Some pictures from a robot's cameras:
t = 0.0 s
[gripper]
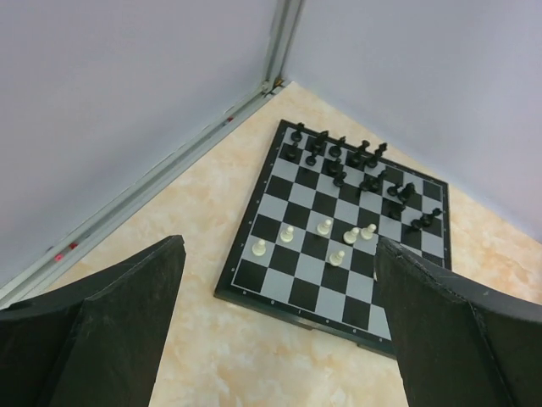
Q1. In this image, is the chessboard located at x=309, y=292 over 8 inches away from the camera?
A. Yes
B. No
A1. A

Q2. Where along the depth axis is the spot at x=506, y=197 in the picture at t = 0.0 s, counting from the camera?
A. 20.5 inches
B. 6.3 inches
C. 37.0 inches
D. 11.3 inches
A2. A

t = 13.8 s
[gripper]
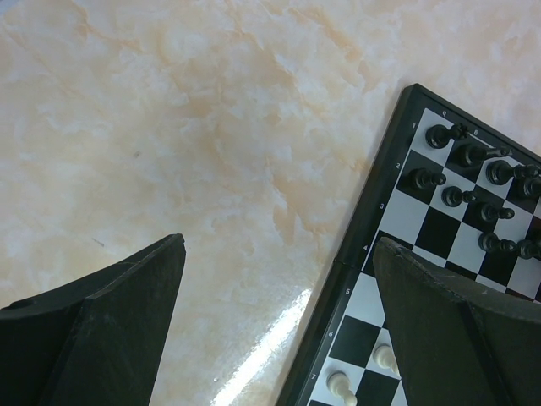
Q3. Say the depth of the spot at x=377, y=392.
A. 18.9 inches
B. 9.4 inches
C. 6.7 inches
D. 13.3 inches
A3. B

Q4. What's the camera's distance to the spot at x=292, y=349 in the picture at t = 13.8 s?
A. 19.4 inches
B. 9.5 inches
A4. B

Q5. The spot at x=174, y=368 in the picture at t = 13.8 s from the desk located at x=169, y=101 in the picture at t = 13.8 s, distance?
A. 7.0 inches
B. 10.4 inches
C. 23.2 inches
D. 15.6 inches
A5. A

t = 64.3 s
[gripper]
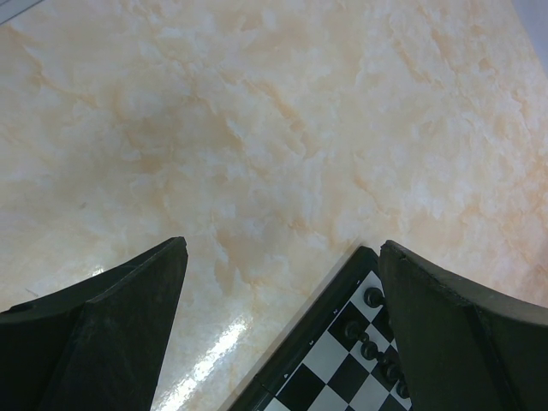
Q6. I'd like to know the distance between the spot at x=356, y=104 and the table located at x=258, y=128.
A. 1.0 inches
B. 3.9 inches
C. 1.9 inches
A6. B

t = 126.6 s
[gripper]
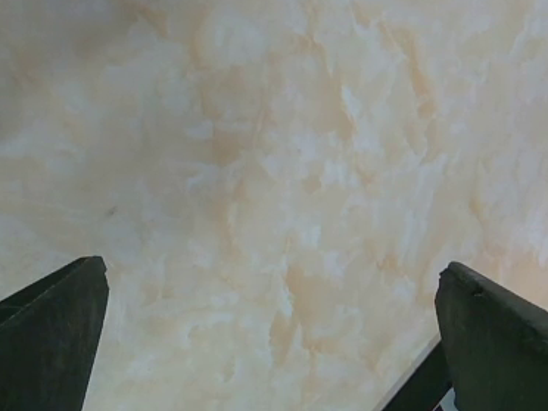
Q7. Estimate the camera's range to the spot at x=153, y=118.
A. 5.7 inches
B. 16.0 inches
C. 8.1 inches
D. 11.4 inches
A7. C

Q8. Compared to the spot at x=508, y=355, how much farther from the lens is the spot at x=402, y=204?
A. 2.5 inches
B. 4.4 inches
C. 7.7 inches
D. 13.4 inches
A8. C

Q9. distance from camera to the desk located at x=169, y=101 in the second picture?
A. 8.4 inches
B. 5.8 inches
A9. A

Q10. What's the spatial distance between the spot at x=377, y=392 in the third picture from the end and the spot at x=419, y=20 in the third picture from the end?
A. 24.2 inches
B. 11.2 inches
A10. B

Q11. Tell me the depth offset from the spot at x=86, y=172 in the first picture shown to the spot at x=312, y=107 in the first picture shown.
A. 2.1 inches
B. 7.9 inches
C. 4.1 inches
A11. B

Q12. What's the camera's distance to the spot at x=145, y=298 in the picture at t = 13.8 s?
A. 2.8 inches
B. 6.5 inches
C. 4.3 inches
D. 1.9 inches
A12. C

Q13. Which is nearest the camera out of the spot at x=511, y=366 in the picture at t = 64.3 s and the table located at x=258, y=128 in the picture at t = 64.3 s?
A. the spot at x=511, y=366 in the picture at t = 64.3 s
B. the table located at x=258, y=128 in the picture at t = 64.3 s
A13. A

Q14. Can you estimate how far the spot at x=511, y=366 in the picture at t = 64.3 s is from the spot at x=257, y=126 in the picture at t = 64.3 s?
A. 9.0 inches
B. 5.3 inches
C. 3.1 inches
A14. A

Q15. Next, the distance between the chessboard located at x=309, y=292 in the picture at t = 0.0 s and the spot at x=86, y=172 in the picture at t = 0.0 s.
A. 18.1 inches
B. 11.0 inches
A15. B

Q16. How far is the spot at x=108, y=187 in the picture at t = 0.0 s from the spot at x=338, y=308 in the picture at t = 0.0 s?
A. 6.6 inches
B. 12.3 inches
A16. B

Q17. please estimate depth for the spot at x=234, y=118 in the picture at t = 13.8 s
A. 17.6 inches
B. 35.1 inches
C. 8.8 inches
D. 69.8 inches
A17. C

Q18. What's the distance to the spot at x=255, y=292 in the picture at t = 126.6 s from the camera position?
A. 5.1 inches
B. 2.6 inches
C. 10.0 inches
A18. C

